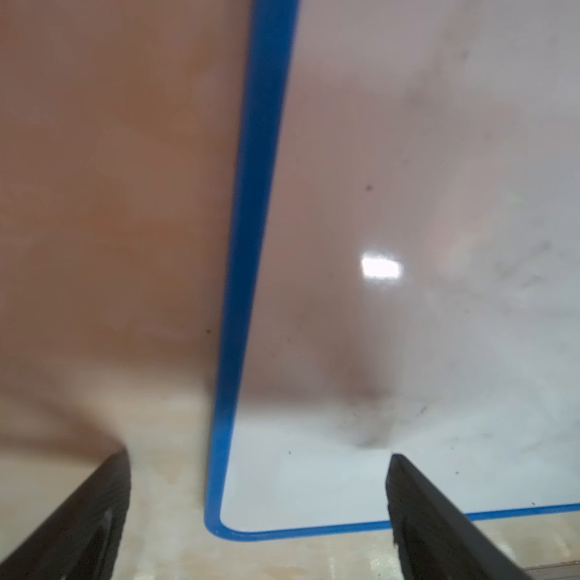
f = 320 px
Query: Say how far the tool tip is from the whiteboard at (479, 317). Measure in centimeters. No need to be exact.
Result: Approximately 7 centimetres
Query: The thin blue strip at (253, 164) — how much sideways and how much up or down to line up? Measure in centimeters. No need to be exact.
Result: 0 centimetres to the left; 8 centimetres up
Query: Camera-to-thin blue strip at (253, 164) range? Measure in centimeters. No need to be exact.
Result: Approximately 5 centimetres
